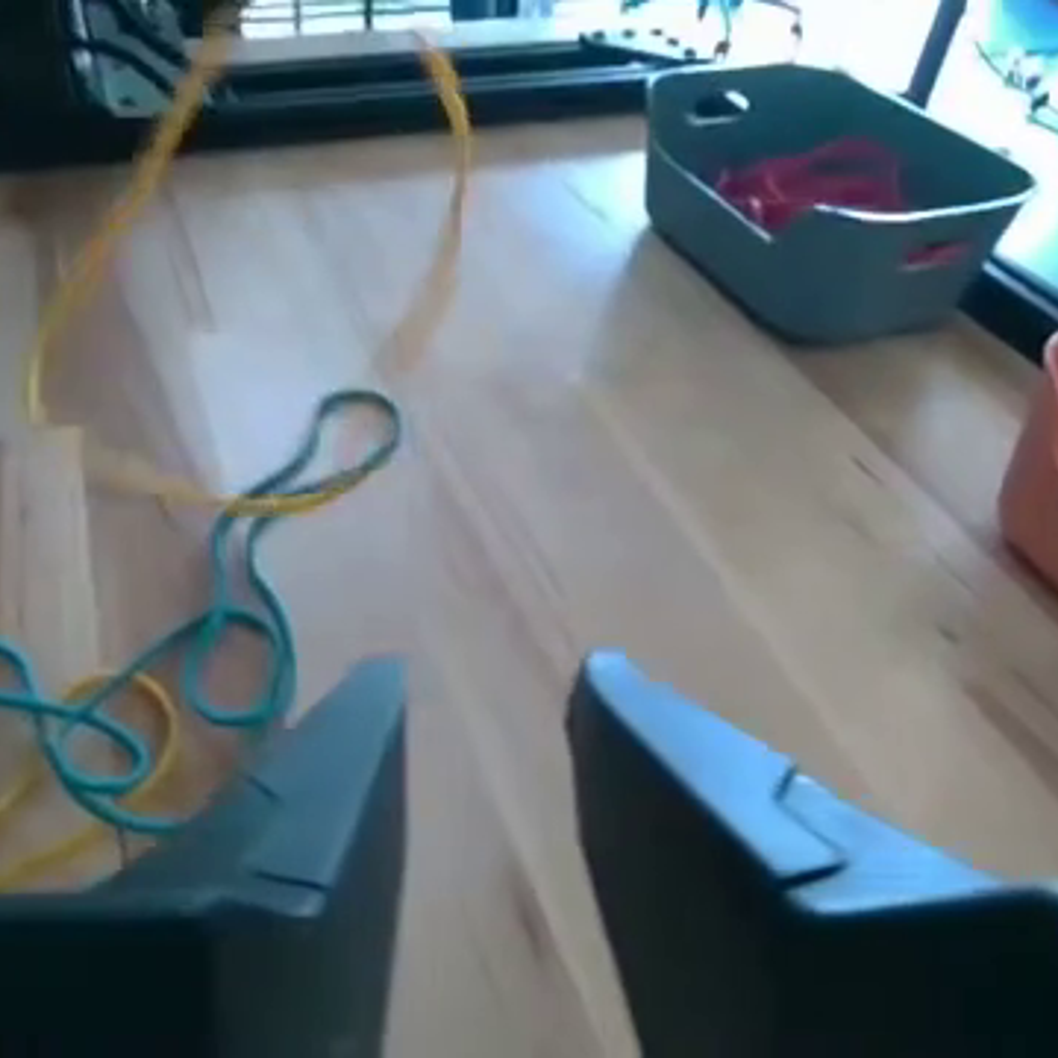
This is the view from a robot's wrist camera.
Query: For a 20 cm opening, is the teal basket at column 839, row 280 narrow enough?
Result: yes
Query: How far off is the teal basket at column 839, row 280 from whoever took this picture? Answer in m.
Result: 0.352 m
